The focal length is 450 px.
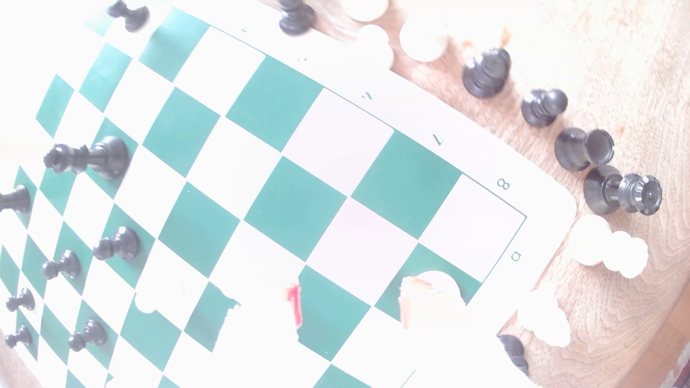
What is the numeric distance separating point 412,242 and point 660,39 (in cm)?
18.8

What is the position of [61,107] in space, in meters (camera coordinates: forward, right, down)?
(0.217, -0.197, -0.063)

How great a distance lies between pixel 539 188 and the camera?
19.2cm

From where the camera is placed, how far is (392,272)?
0.20 meters

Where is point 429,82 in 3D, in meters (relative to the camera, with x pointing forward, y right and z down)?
(0.196, 0.031, -0.056)

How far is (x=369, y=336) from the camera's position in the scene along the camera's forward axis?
0.672 ft

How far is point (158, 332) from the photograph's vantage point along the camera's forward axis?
217 mm

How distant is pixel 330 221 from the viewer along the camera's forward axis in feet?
0.67

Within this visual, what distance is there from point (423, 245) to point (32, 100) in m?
0.28

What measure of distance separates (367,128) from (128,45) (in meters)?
0.15

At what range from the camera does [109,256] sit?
192 mm

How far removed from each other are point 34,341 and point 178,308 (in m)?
0.17

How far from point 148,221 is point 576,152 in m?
0.21

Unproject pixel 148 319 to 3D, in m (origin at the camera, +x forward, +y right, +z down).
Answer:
(0.217, -0.122, 0.067)

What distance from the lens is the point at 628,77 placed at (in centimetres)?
18.3

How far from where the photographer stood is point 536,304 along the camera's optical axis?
0.623ft

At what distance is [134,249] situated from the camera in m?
0.21

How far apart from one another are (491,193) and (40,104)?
293 mm
